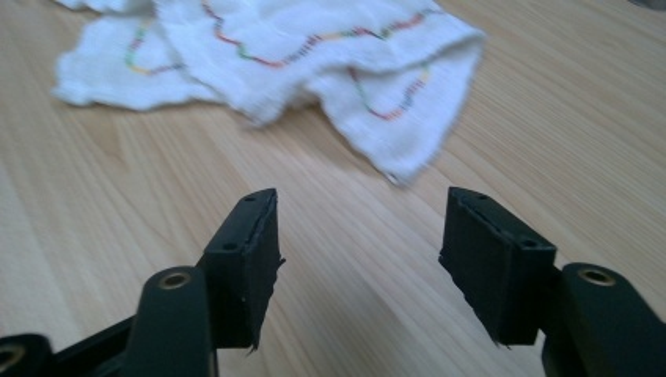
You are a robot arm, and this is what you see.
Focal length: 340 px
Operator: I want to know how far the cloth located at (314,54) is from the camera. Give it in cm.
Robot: approximately 19.2 centimeters
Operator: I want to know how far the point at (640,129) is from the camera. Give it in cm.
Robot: approximately 19.2 centimeters
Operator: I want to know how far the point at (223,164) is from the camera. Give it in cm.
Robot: approximately 15.7 centimeters
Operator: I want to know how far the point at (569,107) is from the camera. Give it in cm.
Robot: approximately 19.7 centimeters
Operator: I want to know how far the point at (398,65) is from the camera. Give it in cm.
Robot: approximately 20.2 centimeters
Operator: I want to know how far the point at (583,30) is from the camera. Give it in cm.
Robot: approximately 24.3 centimeters
